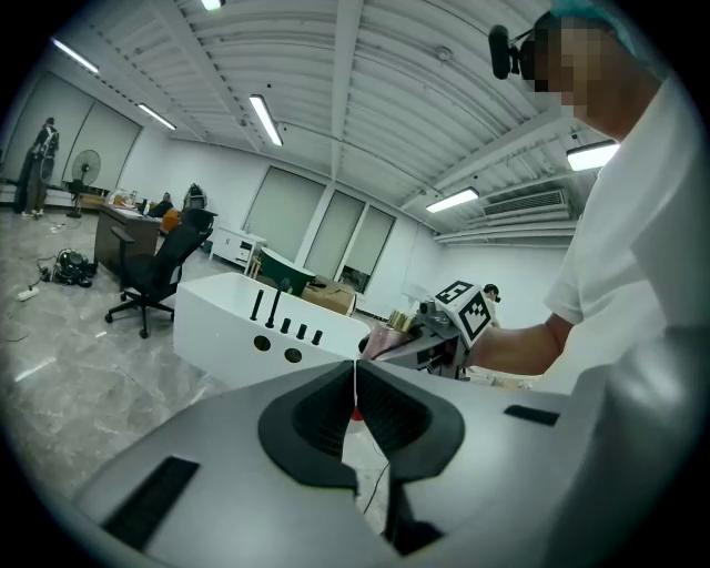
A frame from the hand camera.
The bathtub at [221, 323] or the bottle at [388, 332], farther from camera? bathtub
